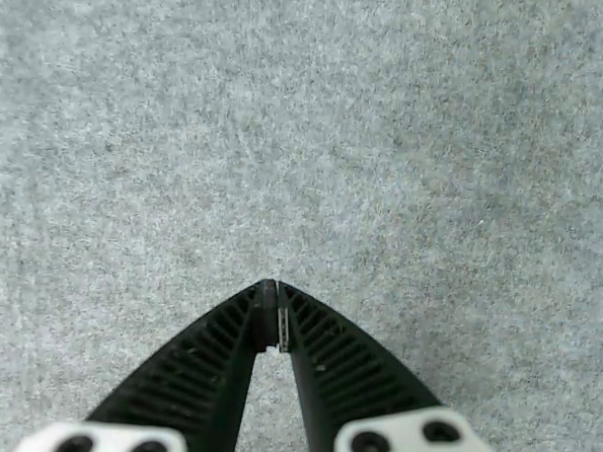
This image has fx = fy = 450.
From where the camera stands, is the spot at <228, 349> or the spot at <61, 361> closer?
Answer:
the spot at <228, 349>
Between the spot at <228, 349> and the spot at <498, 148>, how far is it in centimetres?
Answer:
20.5 cm
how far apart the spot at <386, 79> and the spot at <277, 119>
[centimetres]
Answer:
6.1 cm
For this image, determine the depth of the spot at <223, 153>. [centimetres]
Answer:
23.9 cm
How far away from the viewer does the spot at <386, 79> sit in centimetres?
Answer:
23.8 cm
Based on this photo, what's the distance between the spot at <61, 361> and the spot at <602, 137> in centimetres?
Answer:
32.9 cm
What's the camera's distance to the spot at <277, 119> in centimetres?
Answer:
23.8 cm
